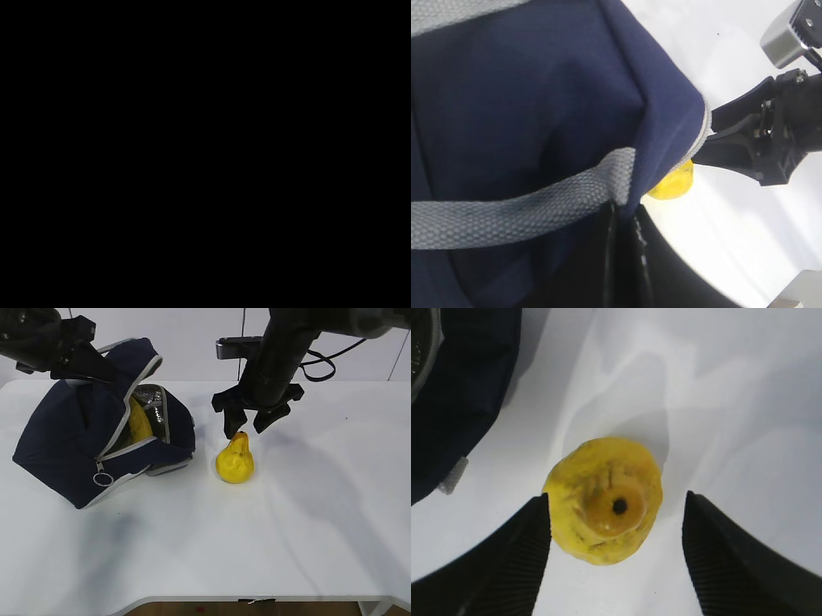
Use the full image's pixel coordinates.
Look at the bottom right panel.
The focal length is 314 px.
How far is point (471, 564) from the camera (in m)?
0.074
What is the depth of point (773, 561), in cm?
7.5
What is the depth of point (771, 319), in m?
0.200
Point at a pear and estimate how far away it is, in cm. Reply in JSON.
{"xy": [604, 500], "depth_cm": 14.3}
